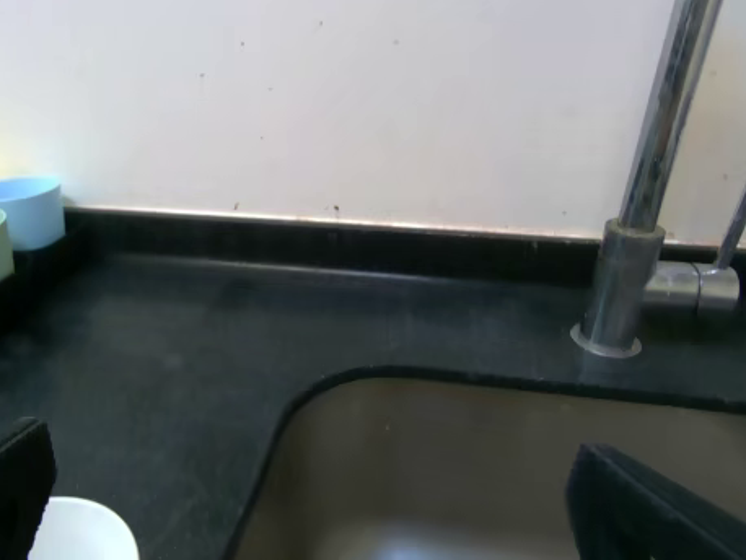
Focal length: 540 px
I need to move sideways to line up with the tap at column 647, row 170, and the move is eight inches to the right.
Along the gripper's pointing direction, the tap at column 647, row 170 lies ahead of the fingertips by ten inches.
